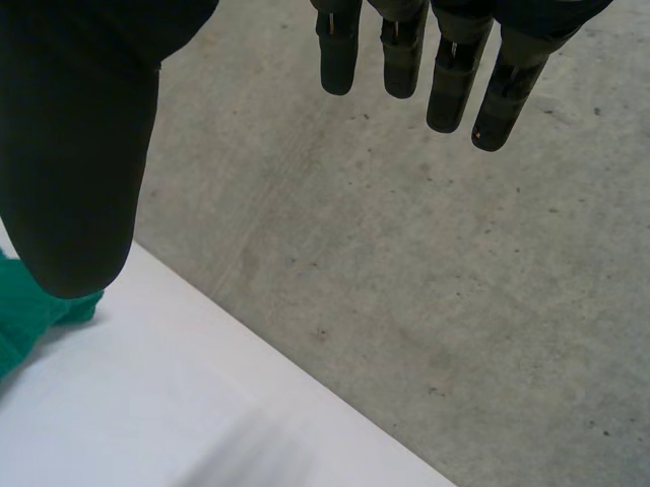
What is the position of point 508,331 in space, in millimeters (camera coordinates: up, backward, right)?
(-141, -617, 290)

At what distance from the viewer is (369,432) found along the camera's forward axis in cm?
65.2

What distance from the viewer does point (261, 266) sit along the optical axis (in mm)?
722

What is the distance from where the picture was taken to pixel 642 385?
571 millimetres

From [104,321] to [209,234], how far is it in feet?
0.833

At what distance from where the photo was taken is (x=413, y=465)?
0.638 metres

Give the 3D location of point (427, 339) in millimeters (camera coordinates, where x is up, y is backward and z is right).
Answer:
(-162, -650, 172)

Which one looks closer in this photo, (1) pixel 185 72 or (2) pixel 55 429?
(2) pixel 55 429

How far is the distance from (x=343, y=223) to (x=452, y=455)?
41.9 cm

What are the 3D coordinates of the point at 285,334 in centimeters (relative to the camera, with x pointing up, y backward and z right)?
(-16.8, -71.5, -6.3)

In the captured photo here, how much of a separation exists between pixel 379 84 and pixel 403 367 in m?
0.468

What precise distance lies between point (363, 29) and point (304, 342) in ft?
1.767

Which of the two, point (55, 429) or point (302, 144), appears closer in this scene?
point (55, 429)

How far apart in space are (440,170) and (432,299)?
0.207 m

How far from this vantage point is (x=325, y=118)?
679 millimetres

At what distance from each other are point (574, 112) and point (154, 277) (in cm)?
72.1

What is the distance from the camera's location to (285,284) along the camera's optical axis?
71.1 cm

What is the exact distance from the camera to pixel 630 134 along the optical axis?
0.560 meters

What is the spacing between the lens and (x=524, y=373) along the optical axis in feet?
2.013

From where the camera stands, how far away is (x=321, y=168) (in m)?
0.685
